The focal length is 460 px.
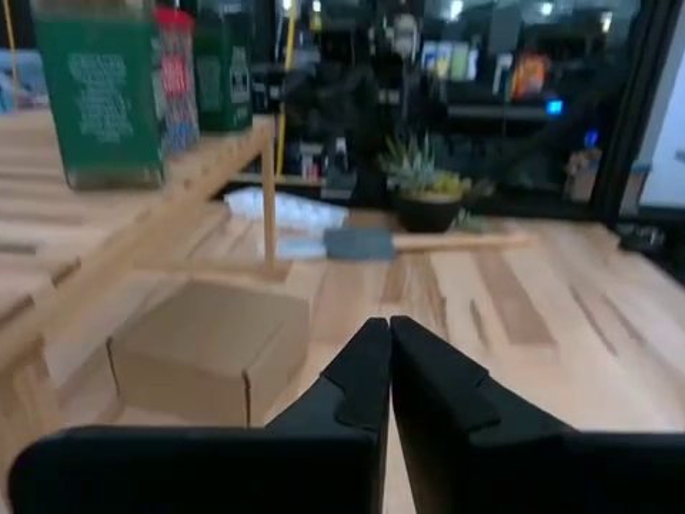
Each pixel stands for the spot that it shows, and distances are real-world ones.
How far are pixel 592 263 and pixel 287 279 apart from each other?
15.45 inches

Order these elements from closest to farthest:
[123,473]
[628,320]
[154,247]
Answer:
[123,473]
[154,247]
[628,320]

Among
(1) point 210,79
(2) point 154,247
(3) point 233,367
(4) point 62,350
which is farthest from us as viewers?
(4) point 62,350

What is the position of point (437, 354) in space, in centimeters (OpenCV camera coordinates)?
(1.7, 1.7, 8.2)

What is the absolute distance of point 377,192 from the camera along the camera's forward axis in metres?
0.750

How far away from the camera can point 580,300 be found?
1.669 ft

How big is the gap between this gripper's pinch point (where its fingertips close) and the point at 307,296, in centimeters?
39.5

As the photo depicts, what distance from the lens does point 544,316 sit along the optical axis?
0.475 m

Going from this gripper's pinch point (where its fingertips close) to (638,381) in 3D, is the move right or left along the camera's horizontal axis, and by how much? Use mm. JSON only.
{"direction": "right", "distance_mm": 237}

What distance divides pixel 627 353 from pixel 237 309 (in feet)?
1.150

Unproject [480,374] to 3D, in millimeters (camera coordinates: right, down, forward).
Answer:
(22, 19, 74)

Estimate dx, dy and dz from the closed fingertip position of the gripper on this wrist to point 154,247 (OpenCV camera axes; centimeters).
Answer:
(-9.9, -2.5, 11.1)

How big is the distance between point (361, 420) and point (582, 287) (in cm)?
55.2

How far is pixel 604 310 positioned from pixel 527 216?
294 millimetres

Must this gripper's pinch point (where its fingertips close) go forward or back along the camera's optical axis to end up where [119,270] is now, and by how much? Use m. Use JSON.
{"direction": "forward", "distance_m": 0.076}

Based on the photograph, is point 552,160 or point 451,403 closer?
point 451,403

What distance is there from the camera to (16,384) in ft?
0.419

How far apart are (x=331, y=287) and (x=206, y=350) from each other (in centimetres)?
22.2

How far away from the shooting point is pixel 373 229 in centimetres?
65.5

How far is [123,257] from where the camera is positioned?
188mm

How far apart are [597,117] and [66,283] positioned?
76.6 cm

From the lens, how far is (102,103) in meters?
0.205

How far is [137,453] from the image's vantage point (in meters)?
0.035

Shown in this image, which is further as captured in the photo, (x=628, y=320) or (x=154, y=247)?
(x=628, y=320)

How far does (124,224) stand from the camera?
19.1 cm

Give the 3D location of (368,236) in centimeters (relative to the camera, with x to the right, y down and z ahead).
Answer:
(3.6, -2.8, 63.6)

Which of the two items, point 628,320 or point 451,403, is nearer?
point 451,403
